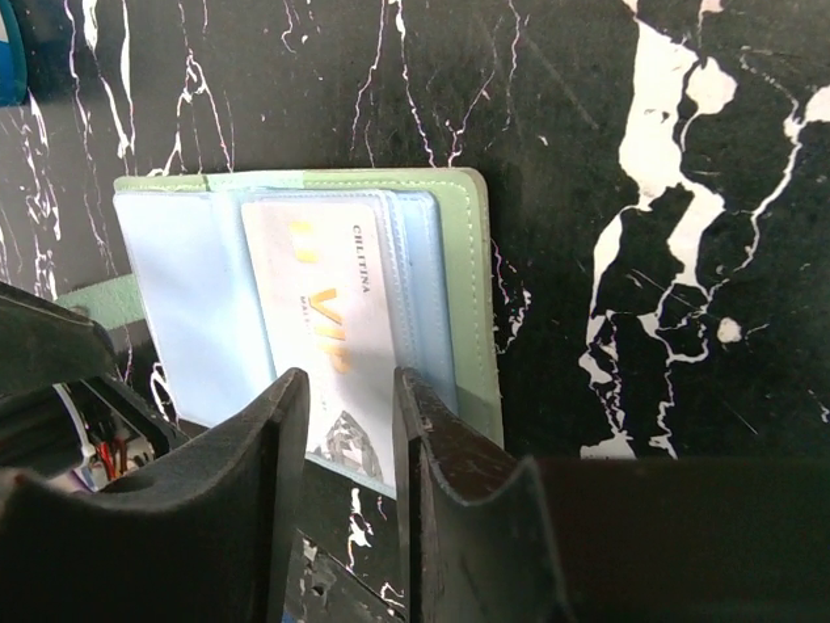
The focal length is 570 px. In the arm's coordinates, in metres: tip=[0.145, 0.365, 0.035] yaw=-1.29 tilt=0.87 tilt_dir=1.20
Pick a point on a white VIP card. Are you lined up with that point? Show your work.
White VIP card: at (312, 236)
Where the gripper would land if lowered straight down: (376, 366)
Offset right in the picture ≈ -0.019 m
Offset up in the picture ≈ 0.034 m
Picture right, in the arm's axes = (cos(yaw), sin(yaw)) = (cos(-1.29), sin(-1.29)) = (0.277, -0.961)
Picture up, in the arm's axes = (-sin(yaw), cos(yaw)) = (0.961, 0.277)
Move = offset right × picture right + offset up × picture up = -0.019 × (0.277, -0.961) + 0.034 × (0.961, 0.277) = (0.027, 0.028) m
Goal = tip + move = (0.145, 0.365) + (0.027, 0.028) = (0.172, 0.393) m
Length of the move = √(0.027² + 0.028²) = 0.039 m
Lined up (within 0.02 m)? 0.039 ≥ 0.02, so no
